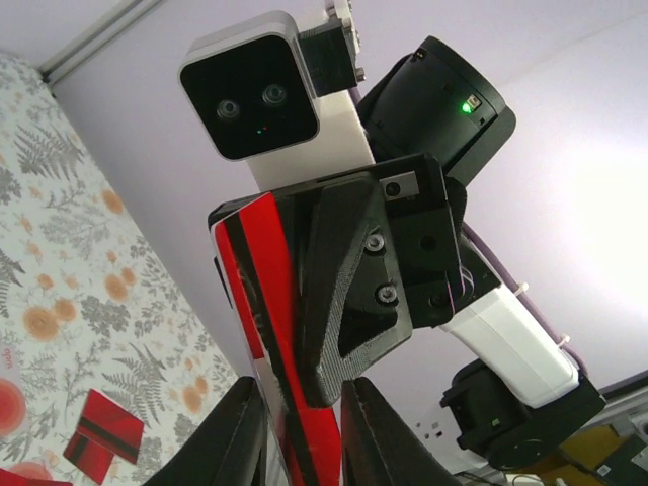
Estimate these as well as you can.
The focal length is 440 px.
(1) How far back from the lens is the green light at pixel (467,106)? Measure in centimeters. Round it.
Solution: About 22 cm from the camera.
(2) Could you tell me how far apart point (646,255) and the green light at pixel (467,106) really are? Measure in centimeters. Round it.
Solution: Around 71 cm.
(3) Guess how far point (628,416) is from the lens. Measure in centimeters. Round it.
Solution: I'd estimate 81 cm.
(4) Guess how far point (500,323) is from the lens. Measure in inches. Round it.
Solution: I'd say 14 in.
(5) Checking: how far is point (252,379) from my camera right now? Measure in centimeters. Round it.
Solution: 9 cm.
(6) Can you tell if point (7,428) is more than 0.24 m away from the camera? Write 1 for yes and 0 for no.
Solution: 1
